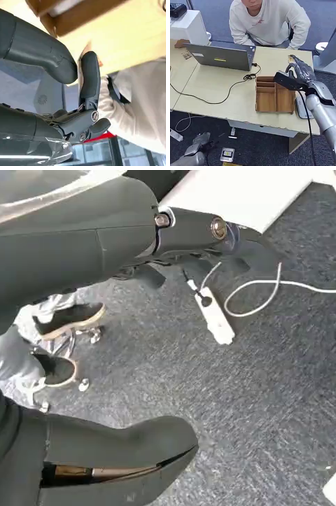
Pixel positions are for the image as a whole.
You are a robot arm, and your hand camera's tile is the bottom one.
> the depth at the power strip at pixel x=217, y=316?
About 79.9 centimeters from the camera.
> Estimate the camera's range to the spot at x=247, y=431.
It's about 61.7 centimeters away.
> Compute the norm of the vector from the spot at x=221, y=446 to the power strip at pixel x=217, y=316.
Estimated: 33.1 centimeters.
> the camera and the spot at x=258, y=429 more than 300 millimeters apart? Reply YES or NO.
YES
